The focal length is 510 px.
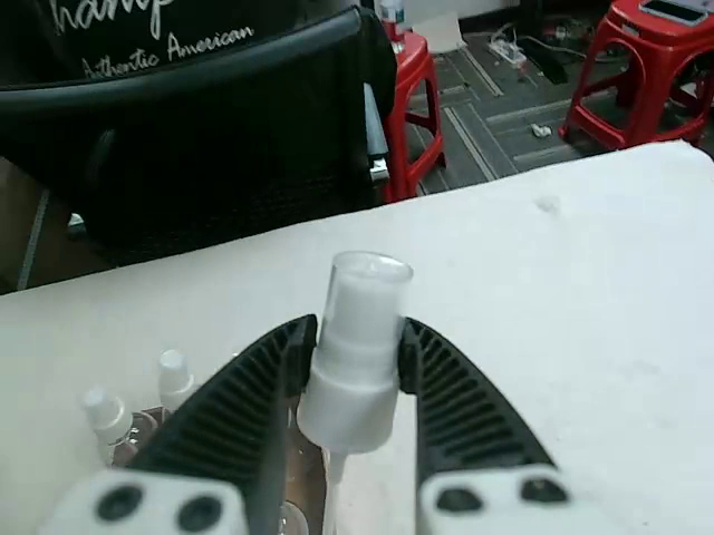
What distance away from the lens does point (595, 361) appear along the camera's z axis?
0.447 meters

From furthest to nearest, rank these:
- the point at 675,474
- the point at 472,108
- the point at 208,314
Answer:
the point at 472,108, the point at 208,314, the point at 675,474

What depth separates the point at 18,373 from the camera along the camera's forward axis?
51.1 cm

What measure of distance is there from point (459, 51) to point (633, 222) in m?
1.915

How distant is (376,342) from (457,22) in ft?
7.568

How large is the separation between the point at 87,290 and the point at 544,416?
49.4 centimetres

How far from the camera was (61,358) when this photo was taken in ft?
1.695

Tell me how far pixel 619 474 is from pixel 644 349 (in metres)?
0.120

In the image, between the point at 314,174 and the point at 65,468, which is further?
the point at 314,174

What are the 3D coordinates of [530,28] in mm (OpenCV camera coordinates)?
(752, -981, 2130)

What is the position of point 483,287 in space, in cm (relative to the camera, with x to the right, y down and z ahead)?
(13.5, 2.5, 51.5)

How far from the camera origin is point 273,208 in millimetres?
734

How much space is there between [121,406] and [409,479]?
227 millimetres

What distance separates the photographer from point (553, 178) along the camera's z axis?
60.9cm

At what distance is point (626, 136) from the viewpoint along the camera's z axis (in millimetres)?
1458

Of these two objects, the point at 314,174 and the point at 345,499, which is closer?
the point at 345,499

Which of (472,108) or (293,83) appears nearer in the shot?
(293,83)

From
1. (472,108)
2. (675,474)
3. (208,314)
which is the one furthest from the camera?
(472,108)

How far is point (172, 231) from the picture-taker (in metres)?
0.734

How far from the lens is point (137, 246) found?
0.746 metres

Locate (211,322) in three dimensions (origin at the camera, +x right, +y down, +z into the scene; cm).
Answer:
(-14.4, 6.2, 52.1)

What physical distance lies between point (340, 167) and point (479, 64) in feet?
5.549

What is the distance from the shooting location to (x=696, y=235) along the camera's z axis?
0.526 m
